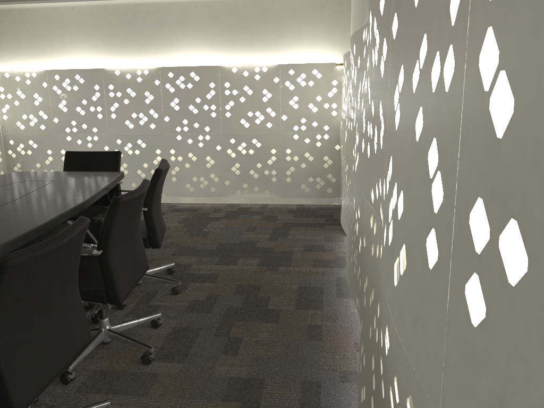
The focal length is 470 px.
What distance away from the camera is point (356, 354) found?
209cm

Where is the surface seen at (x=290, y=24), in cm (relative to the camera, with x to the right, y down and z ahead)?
(18, -173, 454)

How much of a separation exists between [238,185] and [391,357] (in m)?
4.06

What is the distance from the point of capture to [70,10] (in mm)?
4758

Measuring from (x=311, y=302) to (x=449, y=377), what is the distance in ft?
6.99

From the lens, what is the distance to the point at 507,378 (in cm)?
37

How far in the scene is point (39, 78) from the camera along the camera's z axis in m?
4.82

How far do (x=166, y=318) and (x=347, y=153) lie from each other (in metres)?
1.45

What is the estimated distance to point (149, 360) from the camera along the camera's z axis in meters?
2.03

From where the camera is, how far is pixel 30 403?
1.29m

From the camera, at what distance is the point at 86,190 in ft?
8.08

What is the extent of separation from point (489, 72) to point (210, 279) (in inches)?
100

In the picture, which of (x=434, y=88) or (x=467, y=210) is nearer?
(x=467, y=210)

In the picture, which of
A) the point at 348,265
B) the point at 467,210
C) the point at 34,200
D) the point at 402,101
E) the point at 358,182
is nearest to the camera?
the point at 467,210

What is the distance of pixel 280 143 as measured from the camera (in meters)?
4.68

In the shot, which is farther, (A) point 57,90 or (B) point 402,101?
(A) point 57,90

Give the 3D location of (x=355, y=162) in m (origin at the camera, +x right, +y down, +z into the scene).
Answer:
(0.35, -0.17, 1.97)

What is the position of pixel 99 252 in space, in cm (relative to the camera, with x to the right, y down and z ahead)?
(-67, 19, 182)

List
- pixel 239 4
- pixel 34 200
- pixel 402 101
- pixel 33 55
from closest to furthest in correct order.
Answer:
pixel 402 101
pixel 34 200
pixel 239 4
pixel 33 55

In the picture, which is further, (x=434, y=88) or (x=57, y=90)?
(x=57, y=90)

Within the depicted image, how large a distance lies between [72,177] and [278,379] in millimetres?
1807

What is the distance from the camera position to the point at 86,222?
1496 millimetres

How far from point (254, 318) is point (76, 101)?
11.4 ft
